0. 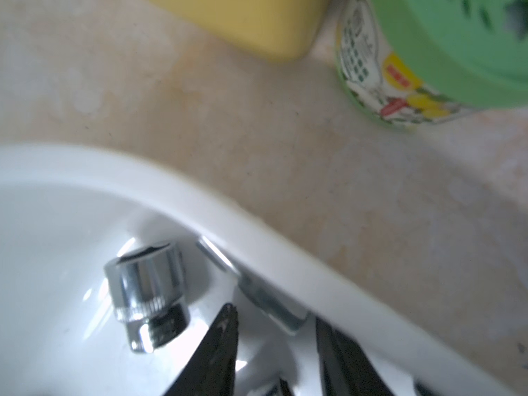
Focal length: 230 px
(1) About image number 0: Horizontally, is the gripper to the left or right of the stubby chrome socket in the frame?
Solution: right
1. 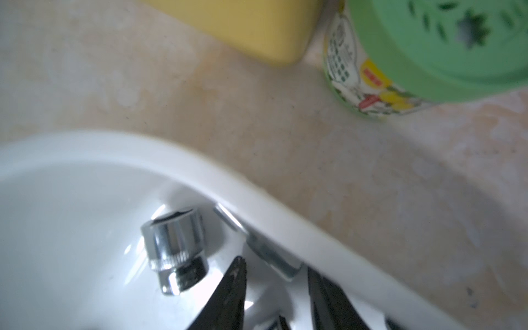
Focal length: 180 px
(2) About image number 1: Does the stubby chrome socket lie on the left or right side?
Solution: left
